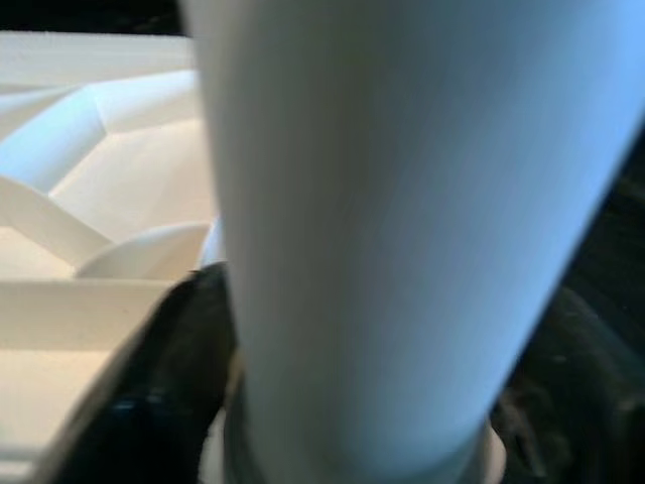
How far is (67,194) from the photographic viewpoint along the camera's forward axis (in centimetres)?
21.2

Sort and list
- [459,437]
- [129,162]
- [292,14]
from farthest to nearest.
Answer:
1. [129,162]
2. [459,437]
3. [292,14]

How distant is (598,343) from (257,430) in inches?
2.14

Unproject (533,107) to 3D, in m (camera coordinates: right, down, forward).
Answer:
(0.025, -0.015, 0.048)

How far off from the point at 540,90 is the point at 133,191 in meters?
0.210

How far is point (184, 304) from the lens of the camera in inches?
2.81

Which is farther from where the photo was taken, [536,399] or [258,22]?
[536,399]

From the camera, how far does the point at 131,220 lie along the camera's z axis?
19.2 centimetres

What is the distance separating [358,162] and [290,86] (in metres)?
0.011

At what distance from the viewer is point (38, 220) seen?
0.178 metres

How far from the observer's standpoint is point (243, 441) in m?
0.069

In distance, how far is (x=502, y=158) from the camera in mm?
50

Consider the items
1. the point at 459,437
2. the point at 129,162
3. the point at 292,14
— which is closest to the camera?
the point at 292,14

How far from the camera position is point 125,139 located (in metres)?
0.261

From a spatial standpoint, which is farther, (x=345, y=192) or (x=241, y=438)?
(x=241, y=438)

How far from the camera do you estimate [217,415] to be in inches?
2.62

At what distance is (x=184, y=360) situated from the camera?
2.51 inches

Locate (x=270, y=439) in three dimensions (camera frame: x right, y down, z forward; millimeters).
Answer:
(-9, 33, 65)

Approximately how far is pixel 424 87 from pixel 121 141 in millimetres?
261

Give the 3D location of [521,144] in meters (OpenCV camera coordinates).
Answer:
(0.024, -0.011, 0.050)

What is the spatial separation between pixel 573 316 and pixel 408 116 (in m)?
0.044
